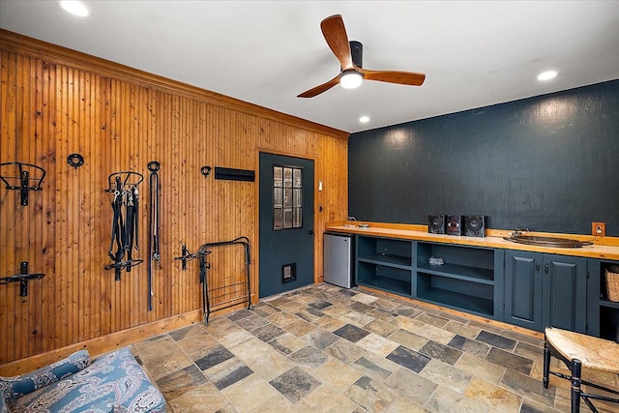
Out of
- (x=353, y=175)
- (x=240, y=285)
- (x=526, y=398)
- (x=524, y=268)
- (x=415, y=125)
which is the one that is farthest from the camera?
(x=353, y=175)

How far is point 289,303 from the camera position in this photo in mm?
3938

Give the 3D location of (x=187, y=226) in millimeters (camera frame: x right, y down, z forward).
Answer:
(-1410, 234, 3250)

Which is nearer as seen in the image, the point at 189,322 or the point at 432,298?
the point at 189,322

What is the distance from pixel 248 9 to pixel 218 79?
1233 millimetres

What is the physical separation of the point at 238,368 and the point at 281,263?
77.8 inches

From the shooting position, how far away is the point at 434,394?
2105mm

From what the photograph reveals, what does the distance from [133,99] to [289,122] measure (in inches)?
82.3

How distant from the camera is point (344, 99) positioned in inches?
141

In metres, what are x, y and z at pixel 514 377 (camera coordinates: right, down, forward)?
(1.66, 1.39, 2.29)

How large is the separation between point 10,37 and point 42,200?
4.18 feet

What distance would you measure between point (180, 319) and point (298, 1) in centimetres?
326

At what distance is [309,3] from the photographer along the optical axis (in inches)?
72.8

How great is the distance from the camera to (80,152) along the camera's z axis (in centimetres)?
255

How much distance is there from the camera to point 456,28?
6.95ft

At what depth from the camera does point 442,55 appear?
8.27ft

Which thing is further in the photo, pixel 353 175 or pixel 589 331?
pixel 353 175

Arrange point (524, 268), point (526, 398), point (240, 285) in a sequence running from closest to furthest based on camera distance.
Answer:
point (526, 398) < point (524, 268) < point (240, 285)

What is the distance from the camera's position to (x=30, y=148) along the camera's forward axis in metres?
2.32

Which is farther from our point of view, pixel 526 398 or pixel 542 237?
pixel 542 237

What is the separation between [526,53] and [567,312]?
2.51 meters

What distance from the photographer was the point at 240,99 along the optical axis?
142 inches

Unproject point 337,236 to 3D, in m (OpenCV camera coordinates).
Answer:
(0.47, 0.51, 4.79)
